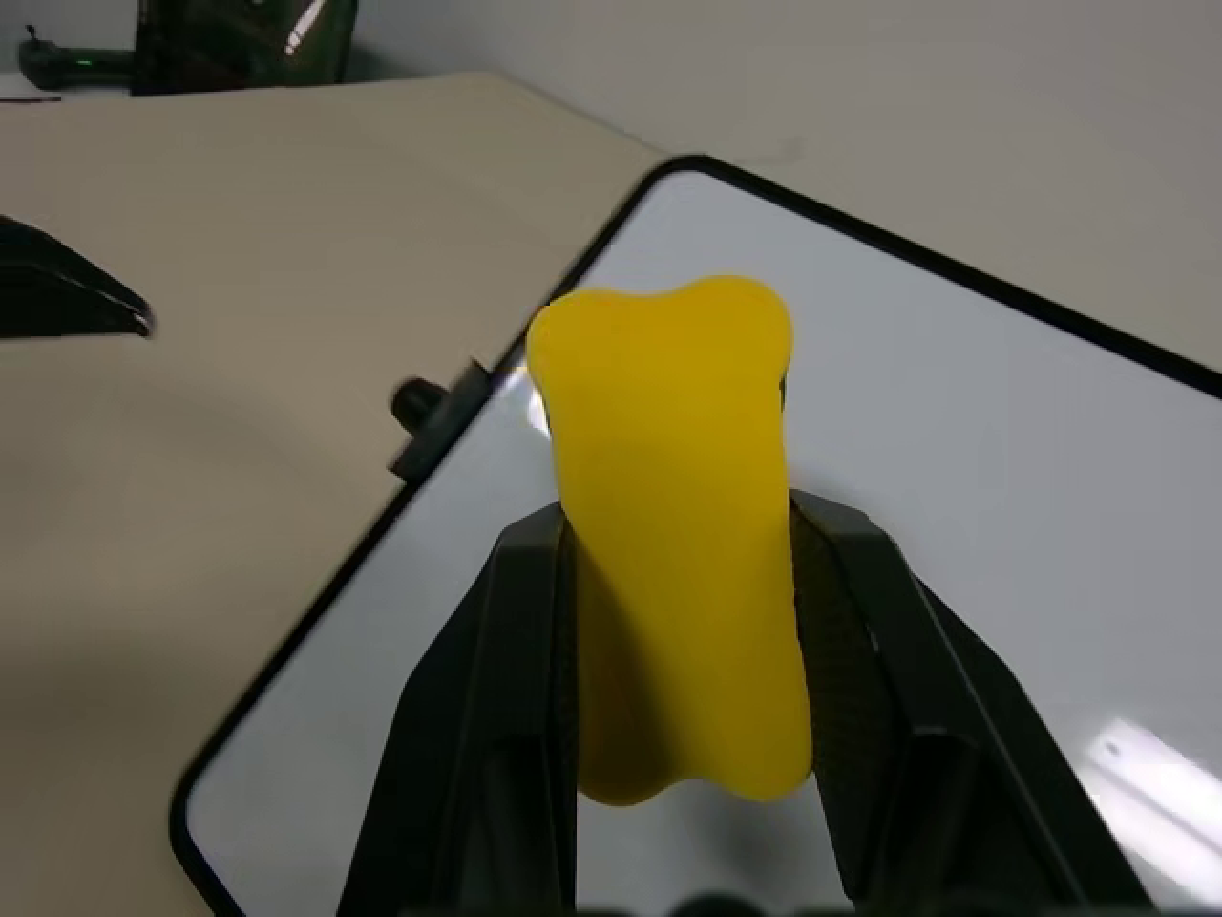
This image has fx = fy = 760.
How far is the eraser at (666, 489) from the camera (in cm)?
9.6
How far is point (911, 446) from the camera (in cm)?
13.4
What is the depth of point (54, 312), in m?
0.139
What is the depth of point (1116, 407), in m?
0.127
